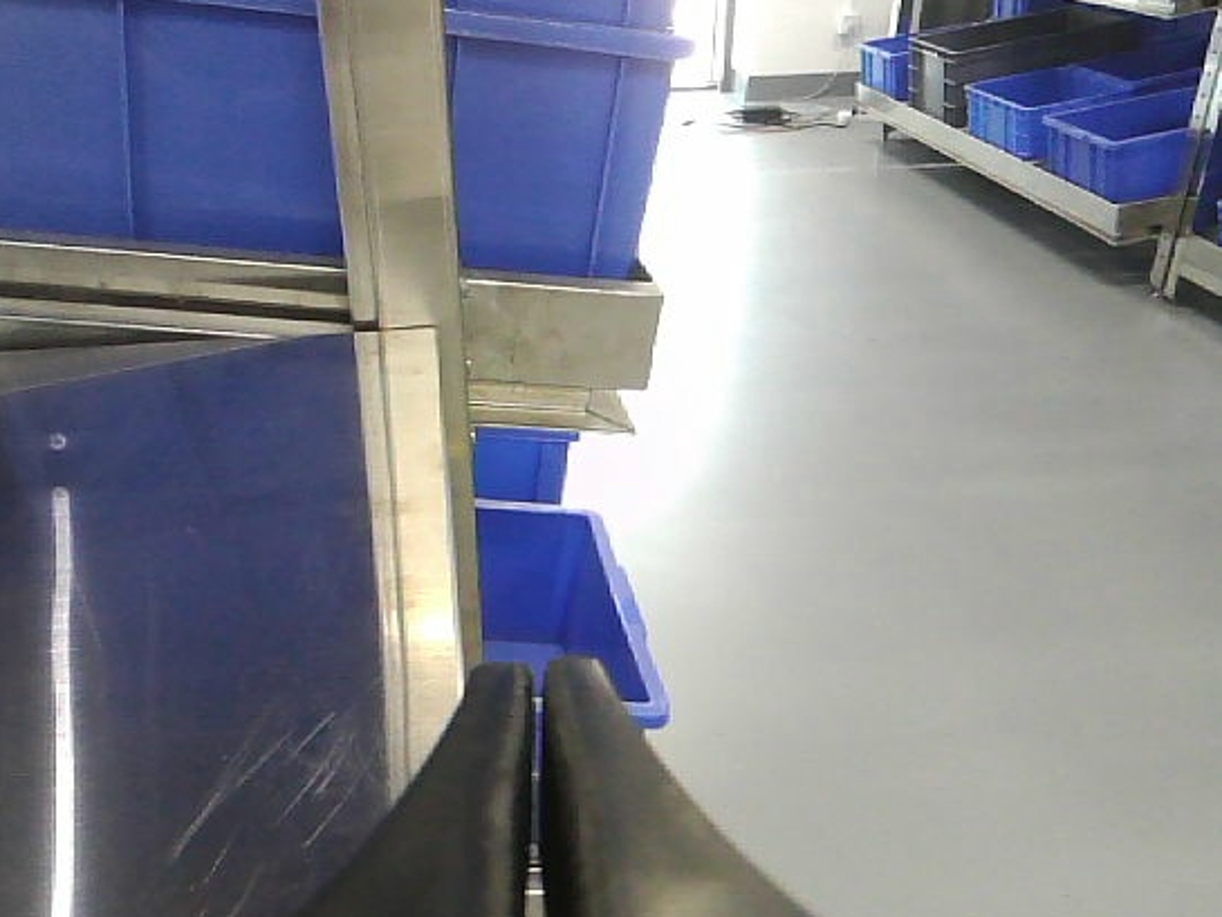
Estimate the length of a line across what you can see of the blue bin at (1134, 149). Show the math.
True size ≈ 37.2 cm
Opposite edges: (1050, 166), (1191, 138)
Apparent size = sqrt((1191 - 1050)^2 + (166 - 138)^2) = 144 px
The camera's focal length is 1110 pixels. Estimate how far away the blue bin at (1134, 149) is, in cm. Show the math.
Distance = focal length * true size / apparent size = 1110 * 37.2 / 144 = 286.8 cm
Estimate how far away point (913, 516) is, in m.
1.963
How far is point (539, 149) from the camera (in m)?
0.707
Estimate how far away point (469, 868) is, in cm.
7.7
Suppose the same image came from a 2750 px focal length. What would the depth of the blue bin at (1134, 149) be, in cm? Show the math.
Distance = focal length * true size / apparent size = 2750 * 37.2 / 144 = 710.4 cm
